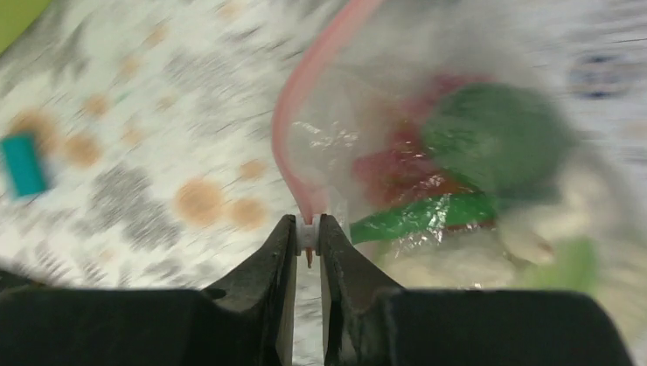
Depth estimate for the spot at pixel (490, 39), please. 32.7 cm
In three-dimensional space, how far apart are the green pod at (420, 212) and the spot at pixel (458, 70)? 12.7 cm
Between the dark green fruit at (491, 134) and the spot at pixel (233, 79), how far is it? 22.3 cm
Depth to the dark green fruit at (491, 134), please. 32.5 cm
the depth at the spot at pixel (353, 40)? 31.7 cm
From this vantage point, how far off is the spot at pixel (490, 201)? 32.5 cm
